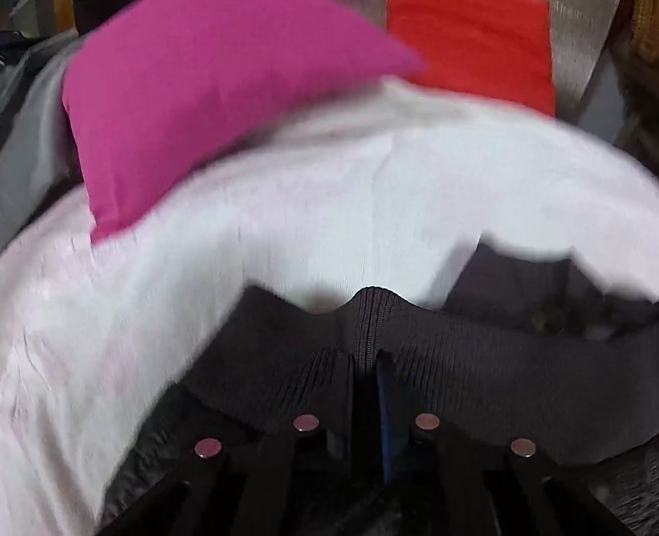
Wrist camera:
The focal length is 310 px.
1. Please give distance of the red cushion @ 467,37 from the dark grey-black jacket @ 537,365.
0.643 m
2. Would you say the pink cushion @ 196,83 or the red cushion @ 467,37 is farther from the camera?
The red cushion
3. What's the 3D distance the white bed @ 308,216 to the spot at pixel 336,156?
0.096 m
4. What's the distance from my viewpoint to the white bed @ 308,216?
0.251 m
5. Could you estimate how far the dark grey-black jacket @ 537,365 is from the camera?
0.141 m
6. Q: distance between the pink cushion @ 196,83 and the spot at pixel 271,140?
0.122 m
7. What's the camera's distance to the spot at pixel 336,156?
0.310 m
